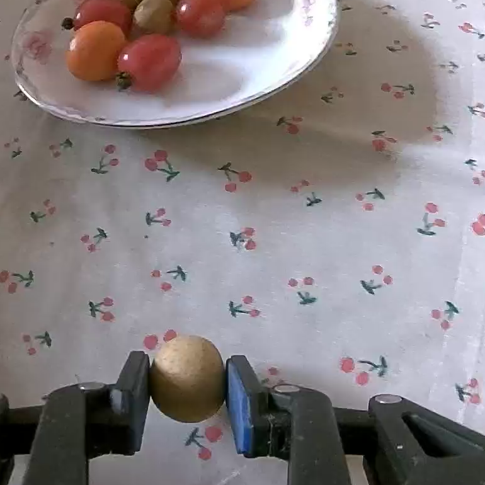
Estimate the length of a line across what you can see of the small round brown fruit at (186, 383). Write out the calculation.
True span ≈ 2.7 cm
Edge pixels: (186, 334), (186, 422)
Span in the image = 422 − 334 = 88 px
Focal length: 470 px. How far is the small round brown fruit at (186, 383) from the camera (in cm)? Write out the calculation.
Depth = focal length × true span ÷ span in the image = 470 × 2.7 ÷ 88 = 14.4 cm
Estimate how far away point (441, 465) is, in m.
0.06
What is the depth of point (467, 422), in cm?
15.6
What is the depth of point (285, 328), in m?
0.19
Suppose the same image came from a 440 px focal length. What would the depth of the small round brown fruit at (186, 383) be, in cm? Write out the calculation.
Depth = focal length × true span ÷ span in the image = 440 × 2.7 ÷ 88 = 13.5 cm
